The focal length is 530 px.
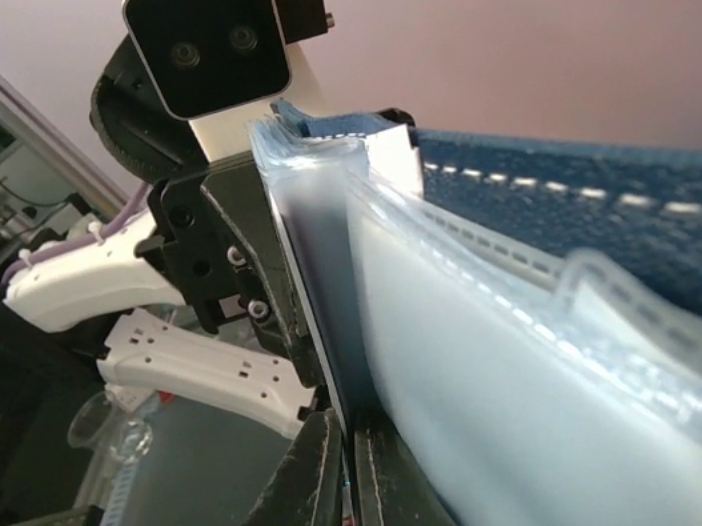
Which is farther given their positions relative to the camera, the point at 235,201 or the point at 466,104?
the point at 466,104

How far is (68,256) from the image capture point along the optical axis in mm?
380

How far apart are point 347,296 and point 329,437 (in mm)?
25

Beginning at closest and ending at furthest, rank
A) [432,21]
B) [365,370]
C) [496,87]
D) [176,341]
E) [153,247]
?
[365,370], [153,247], [176,341], [432,21], [496,87]

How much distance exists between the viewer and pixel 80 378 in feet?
1.489

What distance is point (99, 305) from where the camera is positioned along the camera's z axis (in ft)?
1.262

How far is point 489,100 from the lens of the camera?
0.614 m

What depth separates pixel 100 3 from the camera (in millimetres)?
563

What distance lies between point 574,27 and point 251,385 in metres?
0.497

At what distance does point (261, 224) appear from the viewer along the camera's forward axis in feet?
0.503

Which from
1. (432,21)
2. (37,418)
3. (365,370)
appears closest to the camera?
(365,370)

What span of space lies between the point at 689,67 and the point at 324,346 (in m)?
0.660

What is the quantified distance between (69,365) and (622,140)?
65.3 centimetres

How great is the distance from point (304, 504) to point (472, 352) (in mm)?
32

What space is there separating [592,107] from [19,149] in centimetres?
77.5

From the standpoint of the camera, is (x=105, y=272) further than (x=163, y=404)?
No

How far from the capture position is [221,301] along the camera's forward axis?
0.209 m

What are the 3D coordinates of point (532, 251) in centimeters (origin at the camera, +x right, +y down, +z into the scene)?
(2.4, -0.2, 7.0)

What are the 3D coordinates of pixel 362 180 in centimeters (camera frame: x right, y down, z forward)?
(0.2, -1.3, 8.1)

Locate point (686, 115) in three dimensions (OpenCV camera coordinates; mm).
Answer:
(399, -176, 618)

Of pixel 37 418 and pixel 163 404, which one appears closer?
pixel 163 404

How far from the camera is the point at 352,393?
0.099m

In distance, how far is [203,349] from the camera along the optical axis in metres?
0.471
